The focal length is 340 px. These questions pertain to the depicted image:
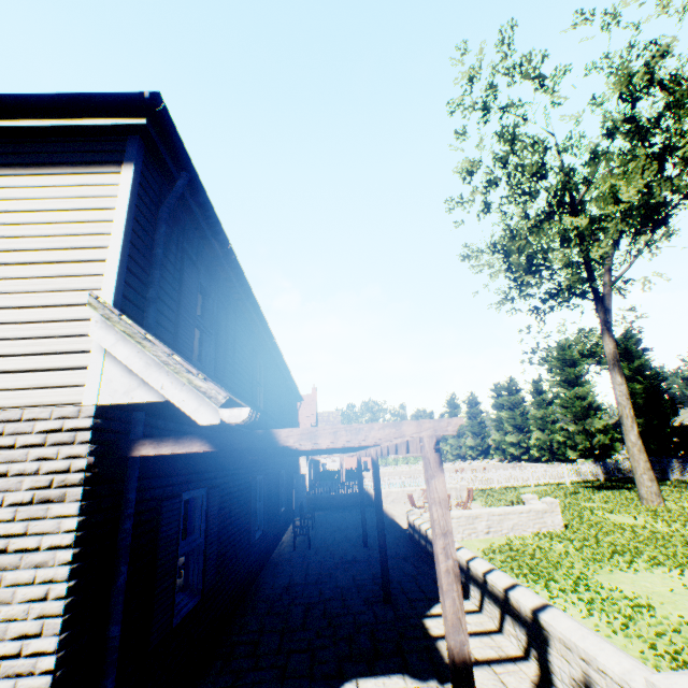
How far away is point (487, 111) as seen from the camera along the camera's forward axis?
618 inches

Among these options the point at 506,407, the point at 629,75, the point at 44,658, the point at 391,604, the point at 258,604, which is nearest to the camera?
the point at 44,658

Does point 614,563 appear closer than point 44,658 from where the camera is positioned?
No

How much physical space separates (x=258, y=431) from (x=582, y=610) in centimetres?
775

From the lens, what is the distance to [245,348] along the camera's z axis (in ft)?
30.1

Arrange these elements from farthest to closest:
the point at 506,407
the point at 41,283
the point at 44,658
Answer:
the point at 506,407 > the point at 41,283 > the point at 44,658

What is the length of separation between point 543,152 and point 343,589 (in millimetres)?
18926

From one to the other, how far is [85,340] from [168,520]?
250 centimetres

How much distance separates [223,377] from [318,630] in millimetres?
4916

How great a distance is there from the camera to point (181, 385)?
3.14m

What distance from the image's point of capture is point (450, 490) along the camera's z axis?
21.6 metres

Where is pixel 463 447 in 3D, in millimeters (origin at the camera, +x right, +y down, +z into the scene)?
(21952, 18998, 63000)

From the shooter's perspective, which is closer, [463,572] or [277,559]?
[463,572]

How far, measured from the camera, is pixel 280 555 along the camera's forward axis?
1127 cm

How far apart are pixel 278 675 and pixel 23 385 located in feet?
16.7

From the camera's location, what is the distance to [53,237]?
3.71m

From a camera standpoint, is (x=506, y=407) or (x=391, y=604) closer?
(x=391, y=604)

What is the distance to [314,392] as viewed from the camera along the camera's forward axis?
4603 cm

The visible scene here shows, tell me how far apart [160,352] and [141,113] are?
9.40 feet

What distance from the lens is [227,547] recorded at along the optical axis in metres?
6.77

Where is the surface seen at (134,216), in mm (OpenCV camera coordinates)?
(-2434, -1483, 4004)

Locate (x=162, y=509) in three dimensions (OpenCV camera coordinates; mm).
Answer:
(-2228, 2029, 4230)

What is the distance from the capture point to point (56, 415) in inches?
123
